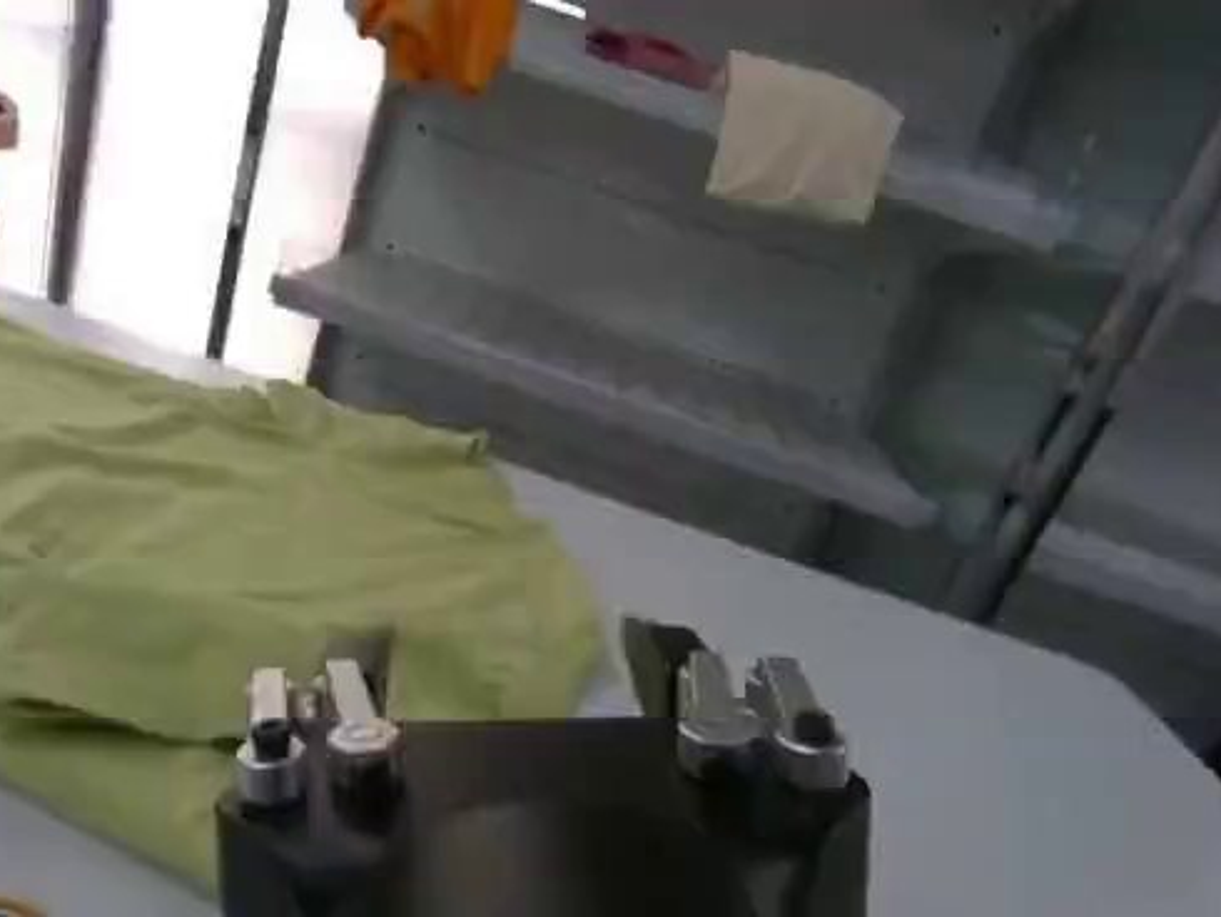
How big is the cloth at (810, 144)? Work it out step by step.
Real span ≈ 18.8 cm
Opposite edges: (722, 123), (884, 163)
Span in the image = √((884 − 722)² + (163 − 123)²) = 167 px
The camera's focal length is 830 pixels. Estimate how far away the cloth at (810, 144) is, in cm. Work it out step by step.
Distance from the camera = focal length × real span ÷ span in the image = 830 × 18.8 ÷ 167 = 93.4 cm
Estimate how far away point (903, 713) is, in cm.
40.6
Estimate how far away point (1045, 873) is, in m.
0.324
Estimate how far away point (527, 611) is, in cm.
37.9
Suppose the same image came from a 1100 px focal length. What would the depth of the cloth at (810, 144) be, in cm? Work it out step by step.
Distance from the camera = focal length × real span ÷ span in the image = 1100 × 18.8 ÷ 167 = 123.8 cm
